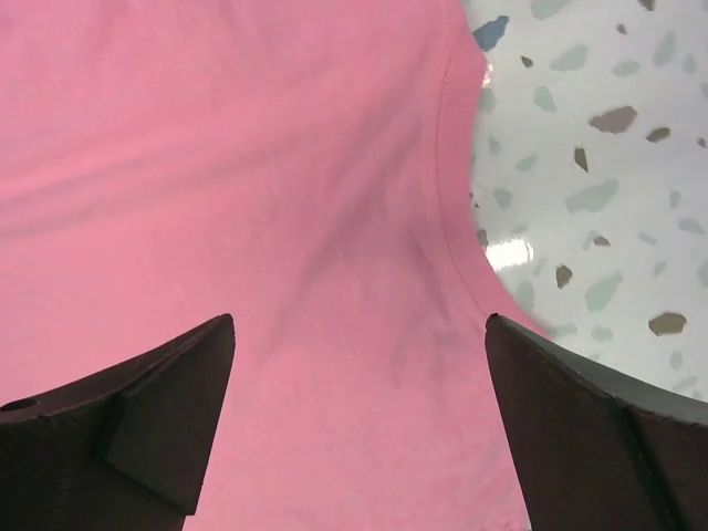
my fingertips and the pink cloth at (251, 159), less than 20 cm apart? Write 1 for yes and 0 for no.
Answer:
1
